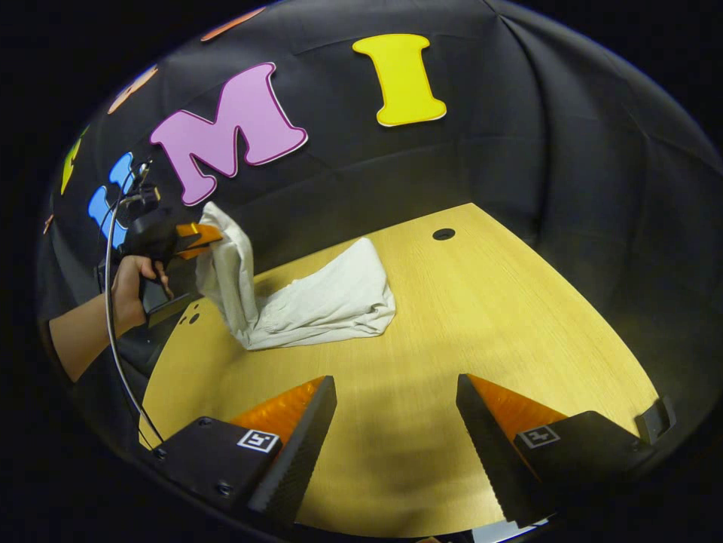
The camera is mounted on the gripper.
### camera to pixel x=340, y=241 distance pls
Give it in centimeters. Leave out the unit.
69.5

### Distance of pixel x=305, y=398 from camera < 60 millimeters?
no

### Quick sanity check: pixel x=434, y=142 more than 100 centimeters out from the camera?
no

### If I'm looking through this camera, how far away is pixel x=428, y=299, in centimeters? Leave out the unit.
40.1

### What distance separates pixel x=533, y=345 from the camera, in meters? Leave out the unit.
0.243

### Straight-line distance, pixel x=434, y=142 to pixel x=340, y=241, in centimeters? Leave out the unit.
40.9

